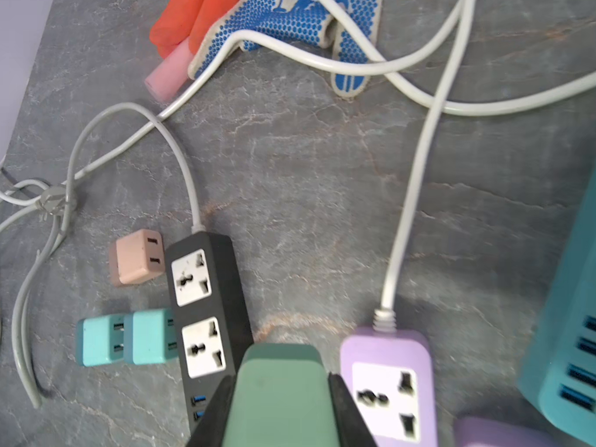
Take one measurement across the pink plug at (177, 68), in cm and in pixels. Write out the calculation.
True span ≈ 5.4 cm
Edge pixels: (152, 95), (193, 53)
Span in pixels = √((193 - 152)² + (95 - 53)²) = 59 px
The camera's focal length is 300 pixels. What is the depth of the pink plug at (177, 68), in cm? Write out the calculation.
Depth = focal length × true span / span in pixels = 300 × 5.4 / 59 = 27.5 cm
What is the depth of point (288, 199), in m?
0.239
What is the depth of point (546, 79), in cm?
17.8
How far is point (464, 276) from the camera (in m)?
0.181
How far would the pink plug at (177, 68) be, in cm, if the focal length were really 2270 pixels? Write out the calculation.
Depth = focal length × true span / span in pixels = 2270 × 5.4 / 59 = 207.8 cm
